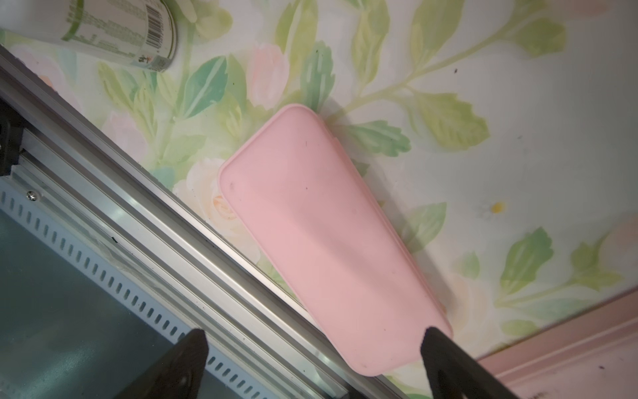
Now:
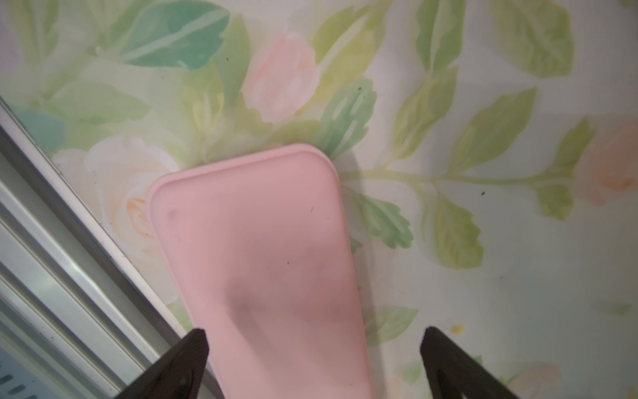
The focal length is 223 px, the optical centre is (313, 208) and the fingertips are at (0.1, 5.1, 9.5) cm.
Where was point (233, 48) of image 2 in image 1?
[234, 75]
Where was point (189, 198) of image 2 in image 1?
[237, 171]
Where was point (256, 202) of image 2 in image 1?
[272, 156]
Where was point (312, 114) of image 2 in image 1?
[293, 87]
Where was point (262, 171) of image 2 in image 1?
[268, 134]
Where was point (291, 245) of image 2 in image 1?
[304, 174]
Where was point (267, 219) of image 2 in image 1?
[283, 164]
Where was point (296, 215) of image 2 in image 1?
[298, 152]
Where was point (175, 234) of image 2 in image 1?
[237, 197]
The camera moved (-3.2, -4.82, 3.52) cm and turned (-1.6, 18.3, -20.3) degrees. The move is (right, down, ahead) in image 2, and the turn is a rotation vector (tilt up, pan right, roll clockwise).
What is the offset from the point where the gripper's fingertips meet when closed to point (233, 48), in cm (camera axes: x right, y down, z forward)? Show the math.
Match in image 1: (234, 75)
Lens distortion: small
With the camera's turn undone = (234, 75) rotated by (1.6, -18.3, 20.3) degrees = (206, 10)
Parallax in y = 10 − 48 = -38 px
Pixels from centre = 10 − 208 = -198 px
Depth = (focal length × move down − pixels from centre × move ahead) ÷ parallax = (223 × (-4.82) − (-198) × 3.52) ÷ (-38) = (-1074.86 − (-696.96)) ÷ (-38) = -377.9 ÷ (-38) = 9.9 cm
Right of the camera ≈ -3.5 cm
Down from the camera ≈ -6.7 cm
From the fingertips = (right, down, depth) − fingertips = (-3.5, -6.7, 9.9) − (0.1, 5.1, 9.5) = (-3.6, -11.8, 0.4) cm
If I closed now, would that point be between the fingertips? no
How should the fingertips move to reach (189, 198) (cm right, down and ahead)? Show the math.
Match in image 1: (237, 171)
Lens distortion: small
With the camera's turn undone = (237, 171) rotated by (1.6, -18.3, 20.3) degrees = (169, 115)
Parallax in y = 115 − 198 = -83 px
Pixels from centre = 115 − 208 = -93 px
Depth = (focal length × move down − pixels from centre × move ahead) ÷ parallax = (223 × (-4.82) − (-93) × 3.52) ÷ (-83) = (-1074.86 − (-327.36)) ÷ (-83) = -747.5 ÷ (-83) = 9.0 cm
Right of the camera = (x − centre x) × depth ÷ focal length = (189 − 313) × 9.0 ÷ 223 = -5.0 cm
Down from the camera = (y − centre y) × depth ÷ focal length = (198 − 208) × 9.0 ÷ 223 = -0.4 cm
From the fingertips = (right, down, depth) − fingertips = (-5.0, -0.4, 9.0) − (0.1, 5.1, 9.5) = (-5.1, -5.5, -0.5) cm
If I closed now, would that point be between the fingertips? no
